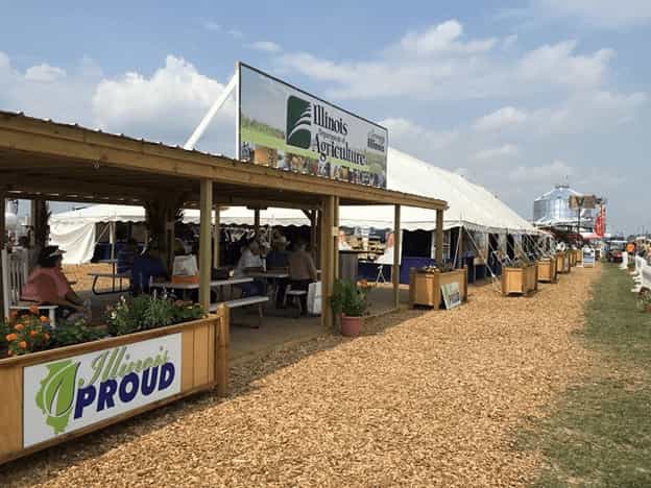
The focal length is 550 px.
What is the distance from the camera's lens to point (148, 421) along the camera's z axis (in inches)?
183

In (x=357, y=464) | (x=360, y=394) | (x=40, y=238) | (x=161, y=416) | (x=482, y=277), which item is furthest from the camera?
(x=482, y=277)

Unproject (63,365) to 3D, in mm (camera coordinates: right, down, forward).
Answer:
(-1819, 842, 3812)

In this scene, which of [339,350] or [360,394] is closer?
[360,394]

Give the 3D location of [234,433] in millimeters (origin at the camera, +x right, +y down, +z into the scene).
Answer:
(-736, 1526, 4434)

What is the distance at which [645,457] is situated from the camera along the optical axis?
4.16m

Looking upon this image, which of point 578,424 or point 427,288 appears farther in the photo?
point 427,288

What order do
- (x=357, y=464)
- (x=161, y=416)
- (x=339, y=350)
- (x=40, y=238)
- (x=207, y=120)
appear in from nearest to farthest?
(x=357, y=464) < (x=161, y=416) < (x=339, y=350) < (x=207, y=120) < (x=40, y=238)

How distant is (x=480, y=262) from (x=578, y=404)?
15269 millimetres

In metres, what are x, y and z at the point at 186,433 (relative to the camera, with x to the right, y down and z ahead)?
(-1.11, 1.52, 4.40)

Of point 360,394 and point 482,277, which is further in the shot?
point 482,277

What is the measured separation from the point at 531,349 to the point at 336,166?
5933 mm

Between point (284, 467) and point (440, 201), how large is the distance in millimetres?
10906

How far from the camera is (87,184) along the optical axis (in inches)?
360

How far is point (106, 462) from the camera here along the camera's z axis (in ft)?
12.5

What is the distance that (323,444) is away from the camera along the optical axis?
427 cm

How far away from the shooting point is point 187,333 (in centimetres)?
497

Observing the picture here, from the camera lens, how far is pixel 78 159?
4590 mm

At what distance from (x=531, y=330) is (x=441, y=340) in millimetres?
2260

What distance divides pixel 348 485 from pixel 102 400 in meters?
1.94

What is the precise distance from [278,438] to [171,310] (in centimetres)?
155

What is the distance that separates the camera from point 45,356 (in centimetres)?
369

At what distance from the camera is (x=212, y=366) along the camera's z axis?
527 centimetres
